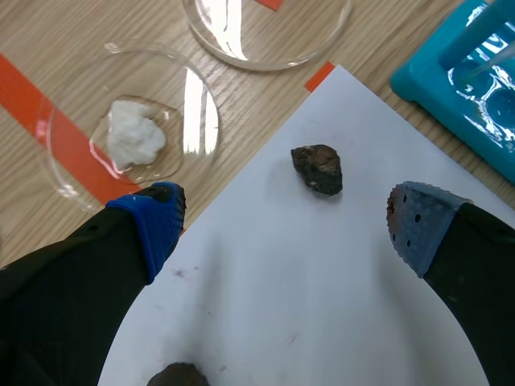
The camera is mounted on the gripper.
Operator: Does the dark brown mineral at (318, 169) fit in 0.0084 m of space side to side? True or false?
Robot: False
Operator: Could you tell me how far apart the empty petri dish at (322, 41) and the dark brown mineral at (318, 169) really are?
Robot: 0.076 m
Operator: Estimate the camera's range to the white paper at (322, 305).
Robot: 0.153 m
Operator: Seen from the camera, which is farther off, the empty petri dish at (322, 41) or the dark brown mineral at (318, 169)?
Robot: The empty petri dish
